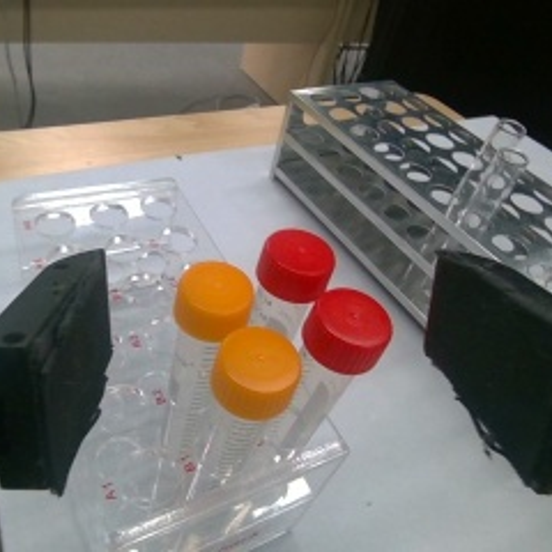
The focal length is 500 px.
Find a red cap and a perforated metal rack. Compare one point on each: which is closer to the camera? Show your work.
Red cap: pixel (348, 320), depth ≈ 12.3 cm
Perforated metal rack: pixel (376, 155), depth ≈ 30.3 cm
Depths: 12.3 < 30.3
Closer to the camera: red cap
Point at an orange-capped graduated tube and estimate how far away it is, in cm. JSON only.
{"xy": [212, 300], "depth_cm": 13.0}
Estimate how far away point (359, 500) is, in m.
0.222
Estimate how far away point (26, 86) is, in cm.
185.0
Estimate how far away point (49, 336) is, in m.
0.069
